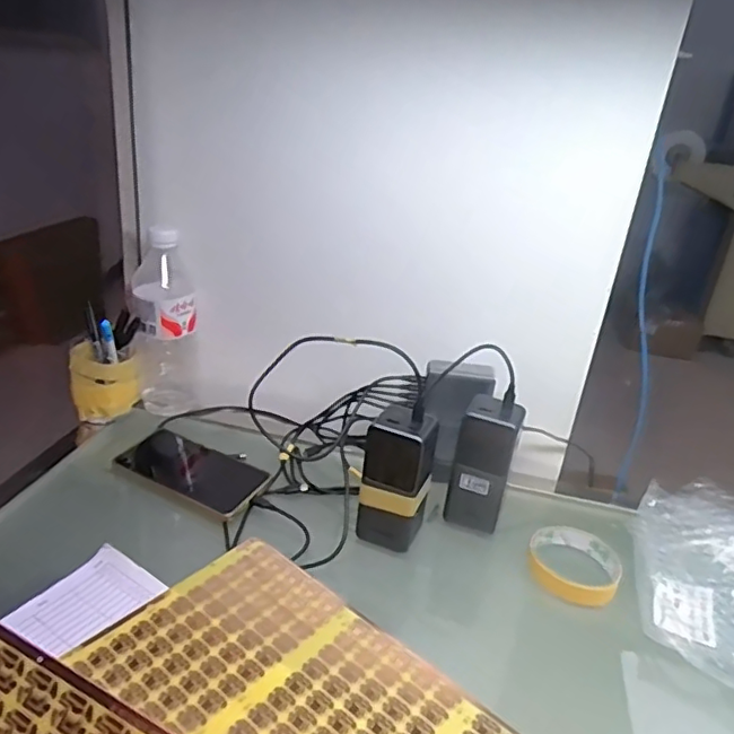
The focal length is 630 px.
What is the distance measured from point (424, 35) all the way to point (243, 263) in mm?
467

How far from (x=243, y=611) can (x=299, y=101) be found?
0.73 m

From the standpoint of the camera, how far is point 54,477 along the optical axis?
62.4 centimetres

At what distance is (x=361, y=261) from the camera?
1.18 m

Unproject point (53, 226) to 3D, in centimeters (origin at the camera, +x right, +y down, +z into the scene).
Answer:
(-81.6, -36.6, 163.2)

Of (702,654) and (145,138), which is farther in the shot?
(145,138)

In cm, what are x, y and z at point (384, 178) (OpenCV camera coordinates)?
(3.2, -34.0, 113.5)

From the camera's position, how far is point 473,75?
3.499ft

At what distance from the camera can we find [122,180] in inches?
26.20

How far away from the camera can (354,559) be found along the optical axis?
59.7 cm

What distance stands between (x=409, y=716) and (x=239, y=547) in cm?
20.4

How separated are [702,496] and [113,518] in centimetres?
63.5

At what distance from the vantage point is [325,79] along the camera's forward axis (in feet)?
3.12

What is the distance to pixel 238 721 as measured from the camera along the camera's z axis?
416 mm

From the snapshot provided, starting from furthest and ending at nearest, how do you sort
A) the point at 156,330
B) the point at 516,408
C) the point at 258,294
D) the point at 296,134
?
the point at 258,294
the point at 296,134
the point at 156,330
the point at 516,408

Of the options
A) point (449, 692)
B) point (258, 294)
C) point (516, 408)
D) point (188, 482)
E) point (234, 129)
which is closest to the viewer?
point (449, 692)

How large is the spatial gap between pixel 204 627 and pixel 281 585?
7.1 centimetres

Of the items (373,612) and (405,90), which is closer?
(373,612)

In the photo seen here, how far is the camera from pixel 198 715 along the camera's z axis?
1.357 feet

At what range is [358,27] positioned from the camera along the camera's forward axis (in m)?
0.94

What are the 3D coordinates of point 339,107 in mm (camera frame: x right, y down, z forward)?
(-44, -413, 1001)

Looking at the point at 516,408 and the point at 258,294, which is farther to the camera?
the point at 258,294

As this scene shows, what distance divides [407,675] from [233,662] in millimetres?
127
